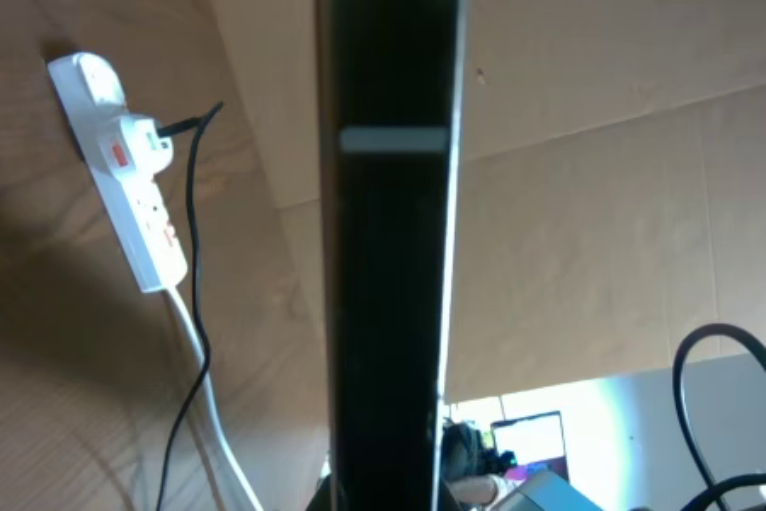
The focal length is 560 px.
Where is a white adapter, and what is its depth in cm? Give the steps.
Position in the image: (126, 150)
Opposite edges: (87, 54), (182, 280)
Size in pixels = sqrt((182 - 87)^2 + (280 - 54)^2) = 245 px
Real size ≈ 20.8 cm
Distance from the camera = focal length * real size / size in pixels = 560 * 20.8 / 245 = 47.5 cm
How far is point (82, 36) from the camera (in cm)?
49.9
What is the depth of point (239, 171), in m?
0.80
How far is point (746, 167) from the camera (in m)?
0.81
